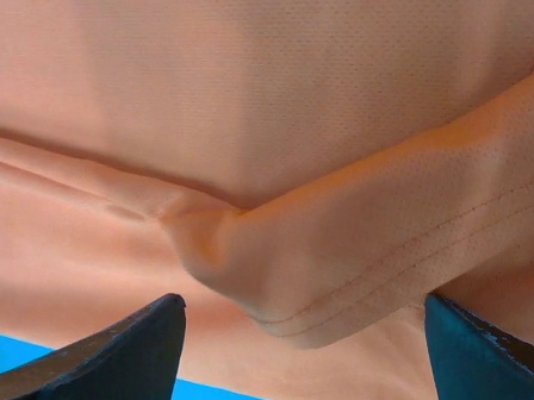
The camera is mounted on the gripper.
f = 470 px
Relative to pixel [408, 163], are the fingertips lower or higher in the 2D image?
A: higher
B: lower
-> B
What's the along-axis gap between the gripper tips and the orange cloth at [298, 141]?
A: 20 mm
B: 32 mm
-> B
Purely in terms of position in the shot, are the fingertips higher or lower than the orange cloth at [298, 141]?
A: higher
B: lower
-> B
